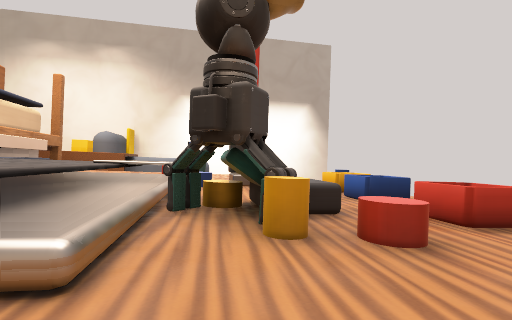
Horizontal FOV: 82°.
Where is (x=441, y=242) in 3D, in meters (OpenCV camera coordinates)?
(0.158, 0.070, 0.251)

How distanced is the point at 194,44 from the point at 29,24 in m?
2.159

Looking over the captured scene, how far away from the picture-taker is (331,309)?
127 mm

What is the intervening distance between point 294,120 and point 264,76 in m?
0.812

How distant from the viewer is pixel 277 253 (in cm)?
20.4

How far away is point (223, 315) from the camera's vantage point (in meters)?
0.119

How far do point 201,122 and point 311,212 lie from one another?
17.2cm

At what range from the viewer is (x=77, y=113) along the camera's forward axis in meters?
4.031

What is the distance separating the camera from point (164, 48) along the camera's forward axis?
4232mm

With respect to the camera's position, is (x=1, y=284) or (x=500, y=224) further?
(x=500, y=224)

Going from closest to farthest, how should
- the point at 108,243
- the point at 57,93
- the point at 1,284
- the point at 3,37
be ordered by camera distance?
the point at 1,284
the point at 108,243
the point at 57,93
the point at 3,37

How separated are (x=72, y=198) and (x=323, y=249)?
22.2 centimetres

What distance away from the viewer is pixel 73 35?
402.4 cm

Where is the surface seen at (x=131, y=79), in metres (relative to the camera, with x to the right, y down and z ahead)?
(-1.755, -1.134, 4.153)

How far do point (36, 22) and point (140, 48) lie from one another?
1.348m

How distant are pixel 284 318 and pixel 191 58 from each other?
4556 millimetres

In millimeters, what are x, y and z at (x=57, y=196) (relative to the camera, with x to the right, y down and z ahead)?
(-185, 34, 274)

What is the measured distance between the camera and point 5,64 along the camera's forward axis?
3.880 m

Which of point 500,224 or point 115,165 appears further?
point 115,165

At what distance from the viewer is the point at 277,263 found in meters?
0.183

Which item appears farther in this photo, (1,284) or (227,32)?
(227,32)

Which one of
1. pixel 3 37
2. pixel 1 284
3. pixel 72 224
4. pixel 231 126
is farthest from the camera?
pixel 3 37

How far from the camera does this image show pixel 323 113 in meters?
4.651
